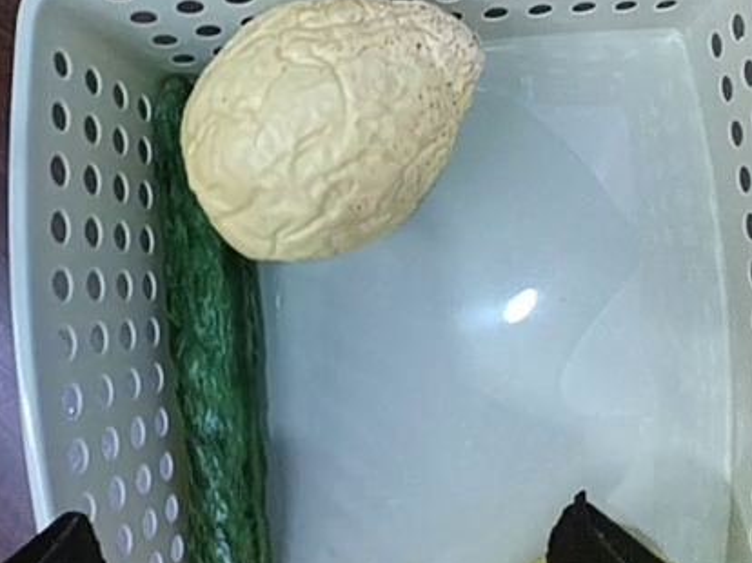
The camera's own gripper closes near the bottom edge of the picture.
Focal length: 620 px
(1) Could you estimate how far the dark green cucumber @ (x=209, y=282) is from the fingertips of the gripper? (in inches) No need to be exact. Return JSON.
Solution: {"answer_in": 4}
